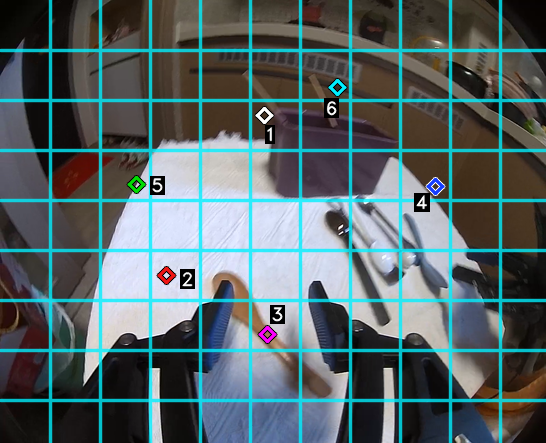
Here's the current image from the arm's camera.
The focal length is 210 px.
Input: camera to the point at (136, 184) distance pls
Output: 28.3 cm
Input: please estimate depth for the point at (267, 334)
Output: 16.4 cm
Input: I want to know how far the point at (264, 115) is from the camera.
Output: 79.6 cm
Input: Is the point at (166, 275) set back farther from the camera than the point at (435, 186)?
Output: no
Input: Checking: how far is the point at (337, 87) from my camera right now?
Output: 61.9 cm
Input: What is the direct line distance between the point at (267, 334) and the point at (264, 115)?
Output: 86.1 cm
